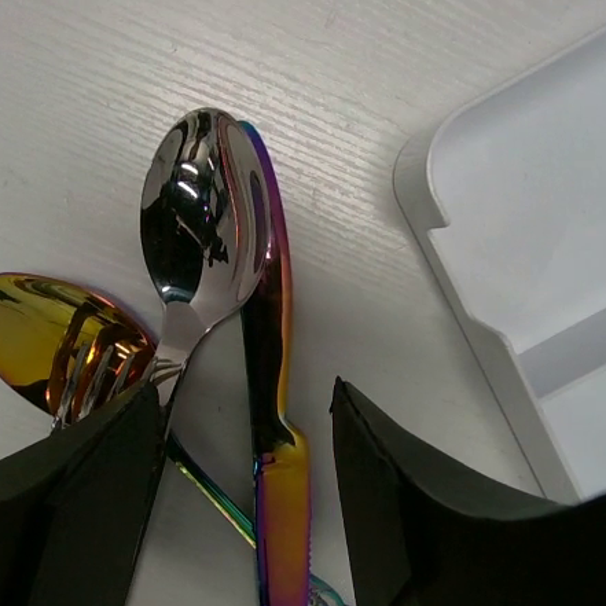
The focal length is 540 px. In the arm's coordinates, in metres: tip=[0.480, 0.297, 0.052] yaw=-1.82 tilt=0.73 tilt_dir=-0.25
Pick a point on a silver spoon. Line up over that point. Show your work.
Silver spoon: pixel (187, 216)
Where the gripper would land: (247, 369)
Offset right in the image ≈ -0.016 m
Offset up in the image ≈ 0.047 m
Image right, in the arm's axes = (cos(yaw), sin(yaw)) = (cos(-1.82), sin(-1.82)) = (-0.247, -0.969)
Image up, in the arm's axes = (-sin(yaw), cos(yaw)) = (0.969, -0.247)
Move = offset right × image right + offset up × image up = -0.016 × (-0.247, -0.969) + 0.047 × (0.969, -0.247) = (0.049, 0.004) m
New position = tip + move = (0.480, 0.297) + (0.049, 0.004) = (0.529, 0.301) m
Length of the move = √(0.049² + 0.004²) = 0.049 m
Lined up already (within 0.02 m)? 0.049 ≥ 0.02, so no
